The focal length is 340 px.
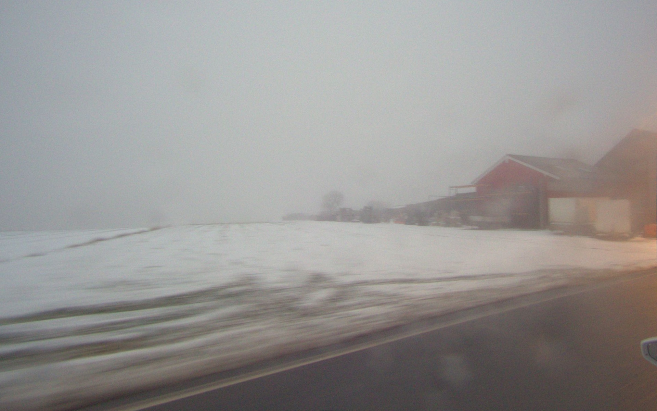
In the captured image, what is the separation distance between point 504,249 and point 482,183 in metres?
26.8

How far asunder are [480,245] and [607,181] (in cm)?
2740

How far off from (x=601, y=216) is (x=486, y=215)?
32.7 feet

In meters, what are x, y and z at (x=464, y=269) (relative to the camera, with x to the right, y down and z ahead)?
(3.47, 1.54, 8.77)

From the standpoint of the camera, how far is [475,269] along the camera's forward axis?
27.9 feet

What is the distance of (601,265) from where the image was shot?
9.47 metres

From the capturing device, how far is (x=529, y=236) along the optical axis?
20.0 meters

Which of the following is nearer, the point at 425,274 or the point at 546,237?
the point at 425,274

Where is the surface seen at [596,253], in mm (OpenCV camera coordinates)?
(9635, 1588, 12214)

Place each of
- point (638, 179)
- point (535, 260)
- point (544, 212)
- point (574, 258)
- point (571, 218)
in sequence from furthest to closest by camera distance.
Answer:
point (638, 179) → point (544, 212) → point (571, 218) → point (574, 258) → point (535, 260)

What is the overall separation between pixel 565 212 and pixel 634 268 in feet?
56.6

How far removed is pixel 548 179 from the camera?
30588mm

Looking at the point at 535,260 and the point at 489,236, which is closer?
the point at 535,260

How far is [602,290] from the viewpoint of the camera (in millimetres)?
6550

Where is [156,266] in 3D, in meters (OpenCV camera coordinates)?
(-4.72, 1.51, 9.08)

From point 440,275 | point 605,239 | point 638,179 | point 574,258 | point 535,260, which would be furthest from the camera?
point 638,179

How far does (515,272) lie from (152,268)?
9160mm

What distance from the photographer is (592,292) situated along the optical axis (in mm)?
6256

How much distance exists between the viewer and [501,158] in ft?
116

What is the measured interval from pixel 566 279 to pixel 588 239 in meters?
14.0

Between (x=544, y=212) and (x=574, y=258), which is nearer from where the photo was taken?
(x=574, y=258)

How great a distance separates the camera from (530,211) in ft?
104

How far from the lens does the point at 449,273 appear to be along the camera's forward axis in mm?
8438
